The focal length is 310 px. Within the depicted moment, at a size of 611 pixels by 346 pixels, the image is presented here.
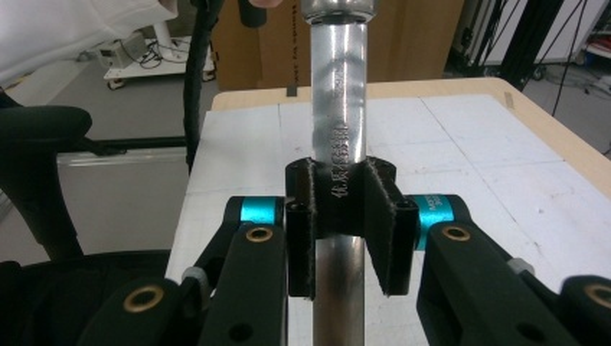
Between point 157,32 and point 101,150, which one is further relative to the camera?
point 157,32

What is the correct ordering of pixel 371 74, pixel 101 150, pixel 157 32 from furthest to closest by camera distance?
pixel 157 32 → pixel 371 74 → pixel 101 150

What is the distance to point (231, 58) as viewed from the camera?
67.11 inches

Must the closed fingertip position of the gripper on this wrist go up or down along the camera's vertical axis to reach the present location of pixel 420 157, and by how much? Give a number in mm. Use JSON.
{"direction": "up", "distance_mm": 27}

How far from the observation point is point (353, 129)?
4.11 inches

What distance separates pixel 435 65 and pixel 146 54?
1.927 m

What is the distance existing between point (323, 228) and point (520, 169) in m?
0.413

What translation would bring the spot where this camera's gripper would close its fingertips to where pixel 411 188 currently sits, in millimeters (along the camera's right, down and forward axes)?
(122, 13, 275)

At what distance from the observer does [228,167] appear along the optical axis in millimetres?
421

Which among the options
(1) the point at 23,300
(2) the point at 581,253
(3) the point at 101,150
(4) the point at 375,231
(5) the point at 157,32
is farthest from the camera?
(5) the point at 157,32

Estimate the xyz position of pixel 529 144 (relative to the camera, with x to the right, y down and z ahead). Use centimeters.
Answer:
(32.7, -4.0, 45.4)

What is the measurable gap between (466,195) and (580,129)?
1795mm

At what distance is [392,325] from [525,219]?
0.207 metres

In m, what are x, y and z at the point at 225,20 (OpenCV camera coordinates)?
(-0.405, -0.765, 1.573)

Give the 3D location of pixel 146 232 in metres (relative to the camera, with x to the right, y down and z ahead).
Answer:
(-0.573, 0.217, 1.121)

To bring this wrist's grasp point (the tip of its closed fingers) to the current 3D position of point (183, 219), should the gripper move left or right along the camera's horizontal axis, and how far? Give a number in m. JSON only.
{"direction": "left", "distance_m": 0.147}

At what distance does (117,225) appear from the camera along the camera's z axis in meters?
1.149

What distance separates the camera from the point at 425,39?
181.8cm

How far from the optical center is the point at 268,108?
534 mm

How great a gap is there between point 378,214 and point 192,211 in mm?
318

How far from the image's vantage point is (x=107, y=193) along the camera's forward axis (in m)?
1.273

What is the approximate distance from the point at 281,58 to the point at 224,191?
120.5 cm

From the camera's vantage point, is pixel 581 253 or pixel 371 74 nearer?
pixel 581 253

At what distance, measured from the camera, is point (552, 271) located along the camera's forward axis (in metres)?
0.300

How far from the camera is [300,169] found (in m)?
0.098

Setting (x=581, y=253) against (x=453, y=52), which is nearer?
(x=581, y=253)

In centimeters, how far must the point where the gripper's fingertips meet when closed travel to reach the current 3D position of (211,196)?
29.5
